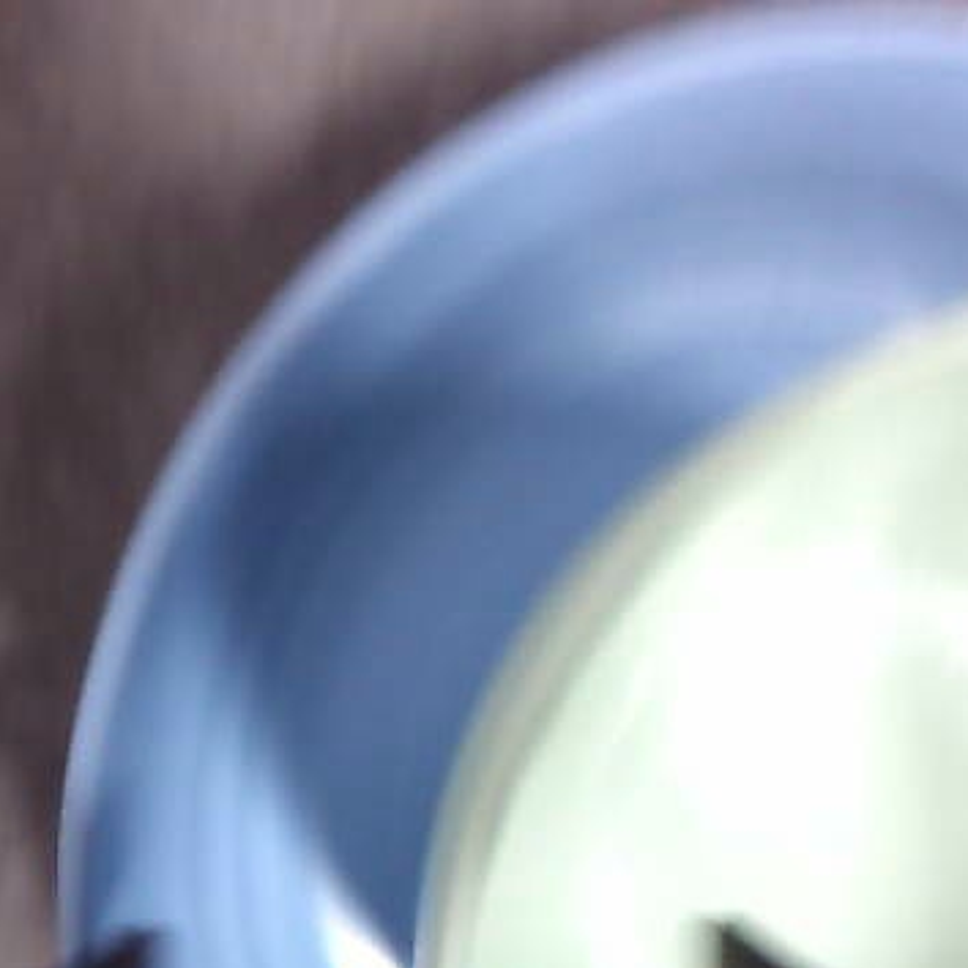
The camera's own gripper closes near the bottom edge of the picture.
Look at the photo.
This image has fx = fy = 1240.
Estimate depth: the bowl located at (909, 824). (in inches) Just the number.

7.1

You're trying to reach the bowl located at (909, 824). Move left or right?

right

